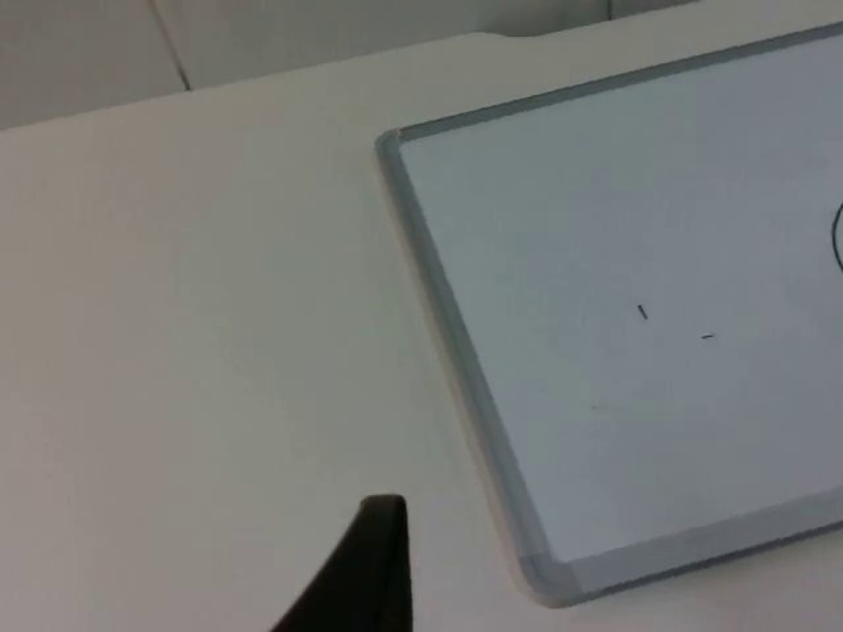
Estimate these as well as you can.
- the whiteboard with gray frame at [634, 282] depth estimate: 51.4 cm
